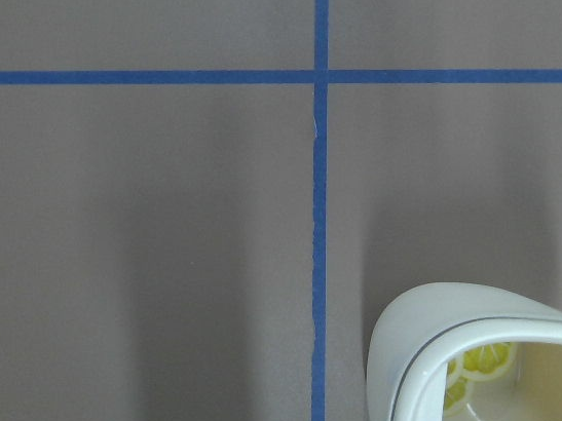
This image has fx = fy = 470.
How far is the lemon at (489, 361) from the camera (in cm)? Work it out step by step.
True span ~ 3.7 cm
Endpoints: (464, 366), (513, 358)
Span in pixels = sqrt((513 - 464)**2 + (366 - 358)**2) = 50 px
Depth = focal length * true span / span in pixels = 470 * 3.7 / 50 = 34.8 cm
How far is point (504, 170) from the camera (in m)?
0.353
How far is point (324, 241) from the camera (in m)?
0.357
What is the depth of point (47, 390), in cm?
36.5
